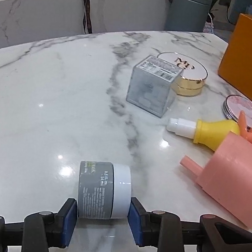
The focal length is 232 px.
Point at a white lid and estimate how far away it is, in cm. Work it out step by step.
Location: (121, 191)
Endpoints: (120, 218), (122, 164)
Size in the image = √((122 - 120)² + (218 - 164)²) = 54 px
Physical size ≈ 3.5 cm
Depth = focal length × physical size / size in the image = 232 × 3.5 / 54 = 15.0 cm
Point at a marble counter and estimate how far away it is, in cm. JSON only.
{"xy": [10, 20], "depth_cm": 99.6}
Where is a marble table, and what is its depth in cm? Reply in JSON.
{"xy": [10, 115], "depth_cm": 23.0}
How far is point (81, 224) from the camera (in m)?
0.164
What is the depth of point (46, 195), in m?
0.177
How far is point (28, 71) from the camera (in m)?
0.287
